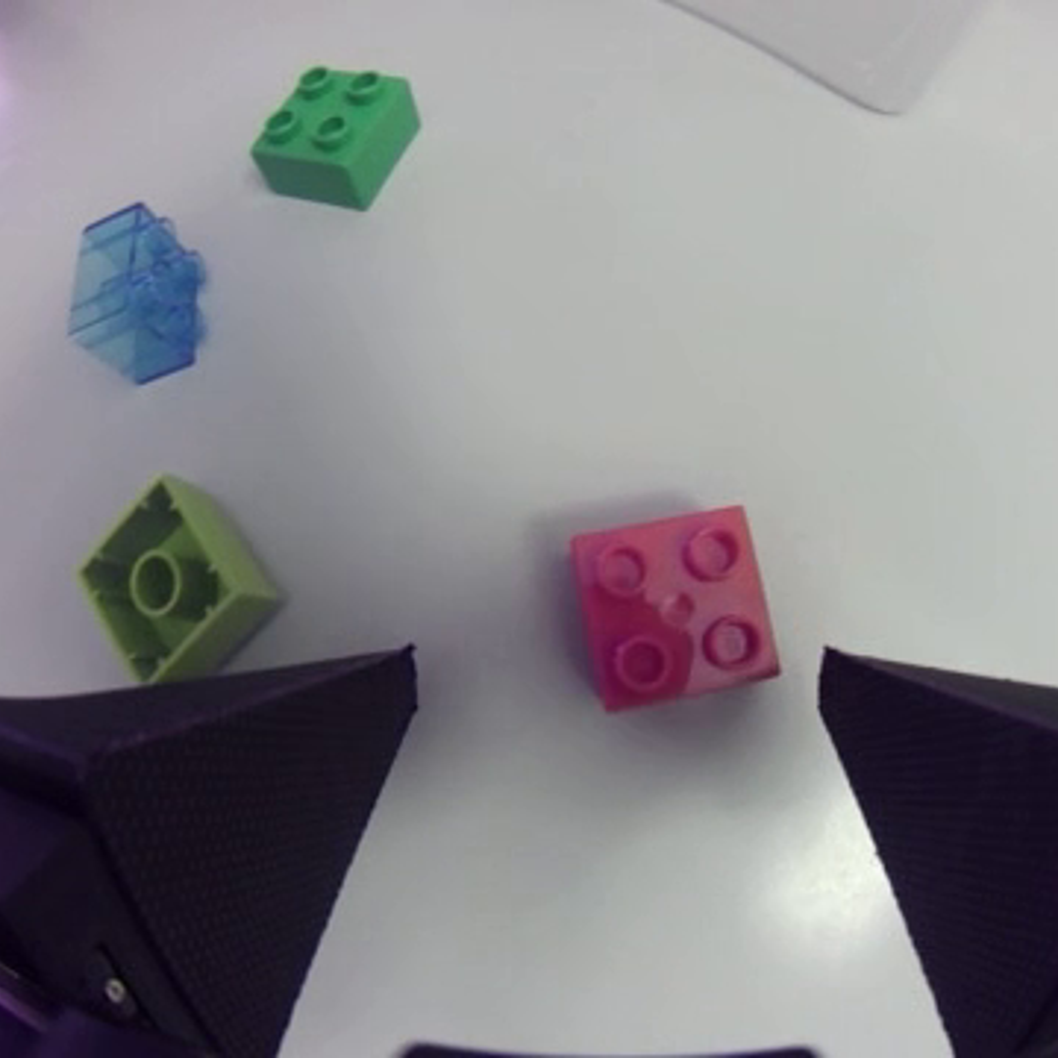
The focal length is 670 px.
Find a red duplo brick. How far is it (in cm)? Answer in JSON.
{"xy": [674, 615], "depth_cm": 11.4}
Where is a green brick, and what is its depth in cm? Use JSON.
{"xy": [342, 127], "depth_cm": 13.3}
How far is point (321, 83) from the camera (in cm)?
13.3
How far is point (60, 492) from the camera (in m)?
0.129
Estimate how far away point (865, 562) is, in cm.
13.7
